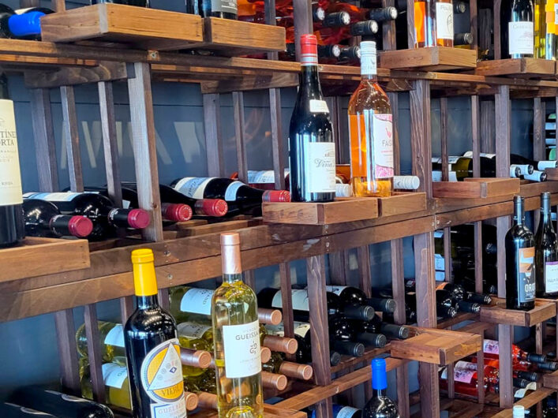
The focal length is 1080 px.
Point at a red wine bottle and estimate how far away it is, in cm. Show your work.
Pixel: (310, 135)
Edges: (307, 35), (313, 201)
Size in pixels = √((313 - 307)² + (201 - 35)²) = 166 px
True size ≈ 28.3 cm
Depth = focal length · true size / size in pixels = 1080 · 28.3 / 166 = 184.1 cm
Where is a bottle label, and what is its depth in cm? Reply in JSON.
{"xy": [164, 384], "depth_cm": 158.0}
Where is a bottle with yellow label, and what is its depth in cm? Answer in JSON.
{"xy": [155, 372], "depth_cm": 157.3}
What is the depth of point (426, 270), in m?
2.26
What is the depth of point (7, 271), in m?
1.41
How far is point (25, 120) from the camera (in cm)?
184.3
